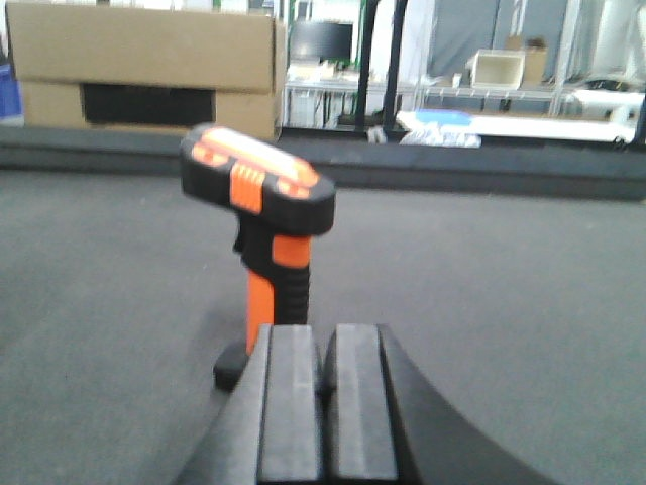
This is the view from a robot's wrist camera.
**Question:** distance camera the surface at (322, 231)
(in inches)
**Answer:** 13 inches from the camera.

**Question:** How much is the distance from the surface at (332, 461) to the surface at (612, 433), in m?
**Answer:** Roughly 0.35 meters.

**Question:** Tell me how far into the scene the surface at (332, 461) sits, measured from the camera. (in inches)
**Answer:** It's roughly 3 inches from the lens.

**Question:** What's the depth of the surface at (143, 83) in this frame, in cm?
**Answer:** 96 centimeters.

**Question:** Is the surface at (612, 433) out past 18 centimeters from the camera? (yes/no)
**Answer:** yes

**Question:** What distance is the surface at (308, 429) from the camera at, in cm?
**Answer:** Approximately 8 centimeters.

